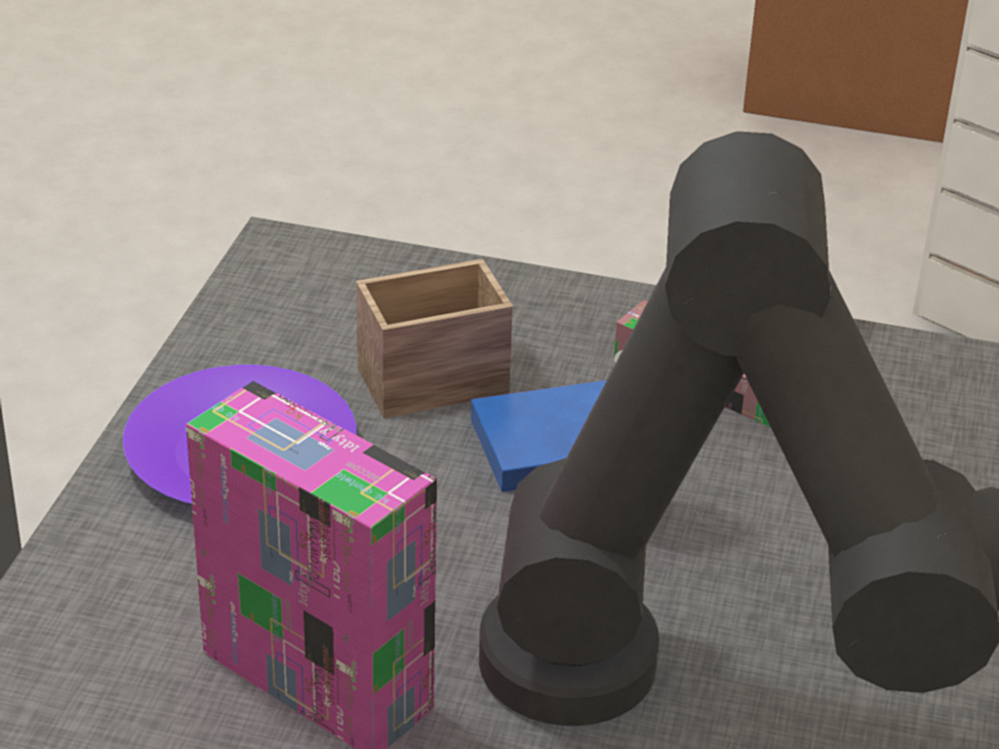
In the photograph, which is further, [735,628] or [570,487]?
[735,628]

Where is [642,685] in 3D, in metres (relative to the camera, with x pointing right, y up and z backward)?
(0.098, -0.214, -1.424)

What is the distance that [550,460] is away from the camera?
5.302ft

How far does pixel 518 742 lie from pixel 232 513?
9.88 inches

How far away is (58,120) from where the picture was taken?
364.4cm

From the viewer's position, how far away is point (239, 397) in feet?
4.49

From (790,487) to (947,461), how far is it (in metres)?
0.14

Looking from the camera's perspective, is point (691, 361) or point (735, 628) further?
point (735, 628)

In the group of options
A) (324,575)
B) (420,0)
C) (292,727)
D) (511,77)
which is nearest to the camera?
(324,575)

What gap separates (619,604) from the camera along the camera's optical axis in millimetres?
1357

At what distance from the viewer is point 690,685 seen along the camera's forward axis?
4.769 ft

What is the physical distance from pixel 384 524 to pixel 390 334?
38.7 cm

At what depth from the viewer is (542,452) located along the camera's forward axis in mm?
1625

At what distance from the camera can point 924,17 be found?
3538 millimetres

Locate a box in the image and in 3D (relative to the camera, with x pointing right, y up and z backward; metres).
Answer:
(315, 565), at (-0.118, -0.122, -1.323)

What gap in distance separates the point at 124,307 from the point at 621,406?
200.4 centimetres

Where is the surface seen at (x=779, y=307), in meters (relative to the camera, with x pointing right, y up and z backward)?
(0.164, 0.039, -1.207)

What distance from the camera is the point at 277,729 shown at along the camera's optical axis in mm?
1409
